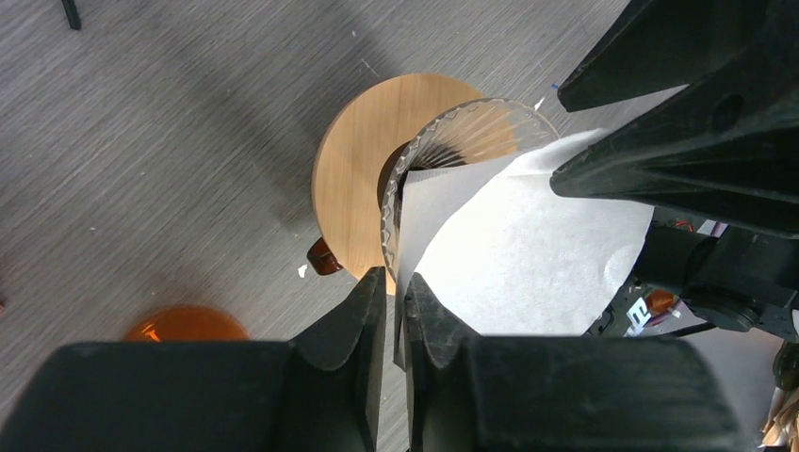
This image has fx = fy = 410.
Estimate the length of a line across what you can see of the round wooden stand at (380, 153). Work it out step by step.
Real size ~ 12.3 cm
Edge pixels: (314, 267), (428, 73)
Size in pixels = sqrt((428 - 314)**2 + (267 - 73)**2) = 225 px
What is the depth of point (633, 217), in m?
0.173
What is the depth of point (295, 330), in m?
0.307
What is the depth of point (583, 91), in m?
0.166
